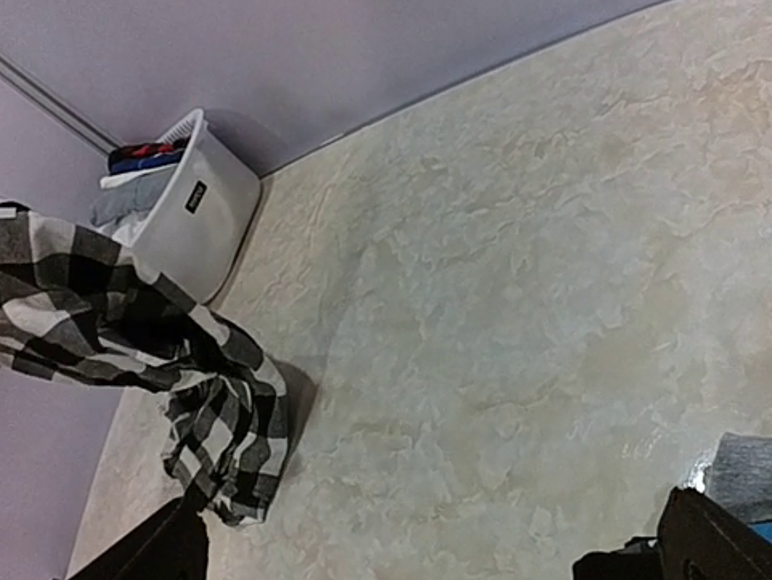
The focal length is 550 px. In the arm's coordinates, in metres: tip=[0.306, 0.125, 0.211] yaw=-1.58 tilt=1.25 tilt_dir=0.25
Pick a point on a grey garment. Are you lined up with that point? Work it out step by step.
Grey garment: at (763, 479)
Spot straight below the gripper: (651, 571)
Error right in the image ~ 0.048 m
Error up in the image ~ 0.028 m
Image right, in the arm's axes = (cos(yaw), sin(yaw)) = (cos(-1.58), sin(-1.58)) = (-0.009, -1.000)
Image up, in the arm's axes = (-sin(yaw), cos(yaw)) = (1.000, -0.009)
Move = error right * image right + error up * image up = 0.048 * (-0.009, -1.000) + 0.028 * (1.000, -0.009) = (0.028, -0.048) m
New position = tip + move = (0.306, 0.125) + (0.028, -0.048) = (0.334, 0.077) m
Distance to move = sqrt(0.028**2 + (-0.048)**2) = 0.056 m
Lined up (within 0.02 m)? 0.056 >= 0.02, so no
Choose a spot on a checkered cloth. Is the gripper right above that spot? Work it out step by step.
Checkered cloth: at (28, 293)
Spot straight below the gripper: (651, 571)
Error right in the image ~ -0.272 m
Error up in the image ~ 0.148 m
Image right, in the arm's axes = (cos(yaw), sin(yaw)) = (cos(-1.58), sin(-1.58)) = (-0.009, -1.000)
Image up, in the arm's axes = (-sin(yaw), cos(yaw)) = (1.000, -0.009)
Move = error right * image right + error up * image up = -0.272 * (-0.009, -1.000) + 0.148 * (1.000, -0.009) = (0.150, 0.271) m
New position = tip + move = (0.306, 0.125) + (0.150, 0.271) = (0.456, 0.396) m
Distance to move = sqrt(0.150**2 + 0.271**2) = 0.310 m
Lined up (within 0.02 m)? 0.310 >= 0.02, so no
